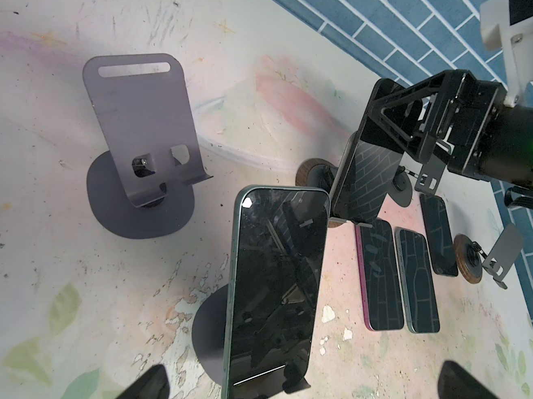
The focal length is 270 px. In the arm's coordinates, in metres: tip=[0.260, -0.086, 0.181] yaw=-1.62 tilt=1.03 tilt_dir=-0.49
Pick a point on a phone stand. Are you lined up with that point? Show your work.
Phone stand: pixel (142, 177)
Spot straight below the gripper: (175, 362)
Gap right in the picture ~ -0.056 m
Gap up in the picture ~ 0.111 m
Picture right, in the arm's axes = (cos(yaw), sin(yaw)) = (cos(-1.62), sin(-1.62)) = (-0.049, -0.999)
Picture up, in the arm's axes = (-sin(yaw), cos(yaw)) = (0.999, -0.049)
Move = gap right * picture right + gap up * picture up = -0.056 * (-0.049, -0.999) + 0.111 * (0.999, -0.049) = (0.114, 0.051) m
Target = tip + move = (0.260, -0.086) + (0.114, 0.051) = (0.374, -0.035) m
Distance to move = sqrt(0.114**2 + 0.051**2) = 0.125 m
Lined up (within 0.02 m)? 0.125 >= 0.02, so no
